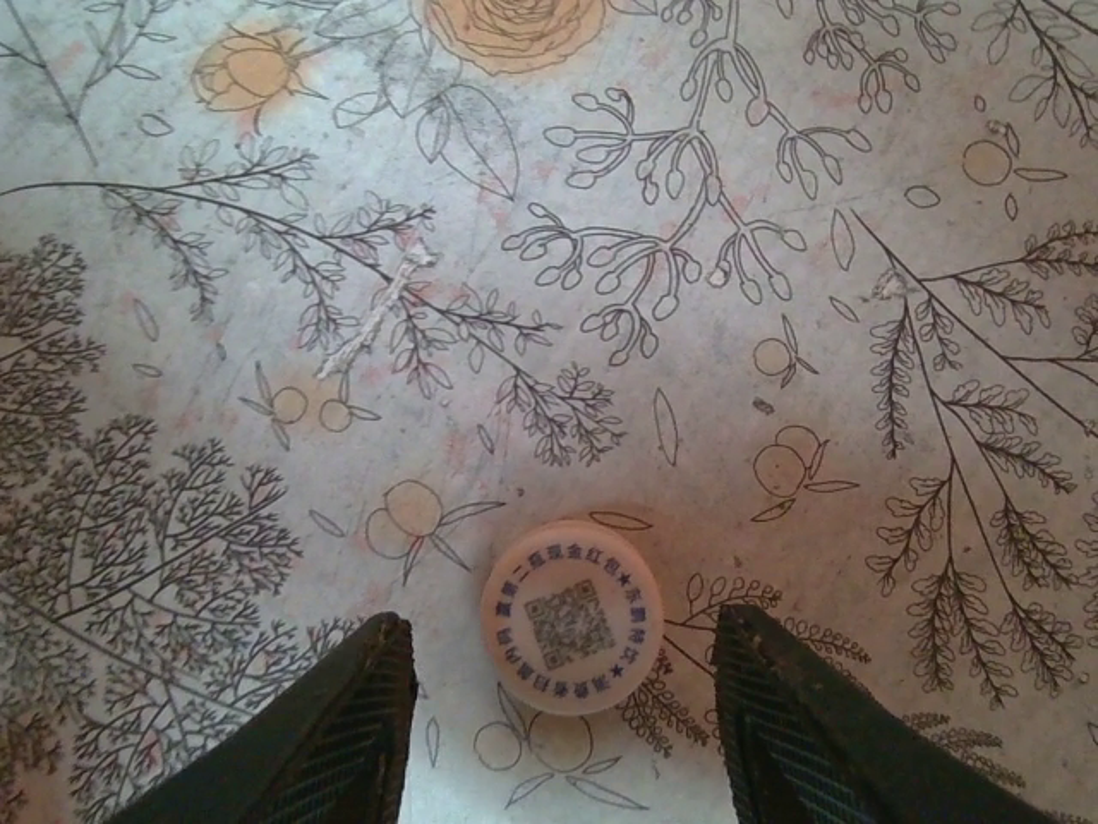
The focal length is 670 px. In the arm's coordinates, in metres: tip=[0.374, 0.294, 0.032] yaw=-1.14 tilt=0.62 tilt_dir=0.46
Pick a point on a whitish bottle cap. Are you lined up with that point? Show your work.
Whitish bottle cap: pixel (572, 618)
Where the gripper would land if it went straight down: (566, 632)
Gap right in the picture ~ 0.001 m
Gap up in the picture ~ 0.003 m
Picture right, in the arm's axes = (cos(yaw), sin(yaw)) = (cos(-1.14), sin(-1.14)) = (0.418, -0.909)
Picture up, in the arm's axes = (-sin(yaw), cos(yaw)) = (0.909, 0.418)
Move = gap right * picture right + gap up * picture up = 0.001 * (0.418, -0.909) + 0.003 * (0.909, 0.418) = (0.003, 0.000) m
New position = tip + move = (0.374, 0.294) + (0.003, 0.000) = (0.377, 0.294) m
Length of the move = sqrt(0.003**2 + 0.000**2) = 0.003 m
Lined up (within 0.02 m)? 0.003 < 0.02, so yes
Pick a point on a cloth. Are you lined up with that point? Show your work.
Cloth: pixel (515, 258)
Where the gripper would land if it went straight down: (566, 632)
Gap right in the picture ~ -0.008 m
Gap up in the picture ~ 0.066 m
Picture right, in the arm's axes = (cos(yaw), sin(yaw)) = (cos(-1.14), sin(-1.14)) = (0.418, -0.909)
Picture up, in the arm's axes = (-sin(yaw), cos(yaw)) = (0.909, 0.418)
Move = gap right * picture right + gap up * picture up = -0.008 * (0.418, -0.909) + 0.066 * (0.909, 0.418) = (0.057, 0.035) m
New position = tip + move = (0.374, 0.294) + (0.057, 0.035) = (0.431, 0.329) m
Length of the move = sqrt(0.057**2 + 0.035**2) = 0.067 m
Lined up (within 0.02 m)? 0.067 >= 0.02, so no
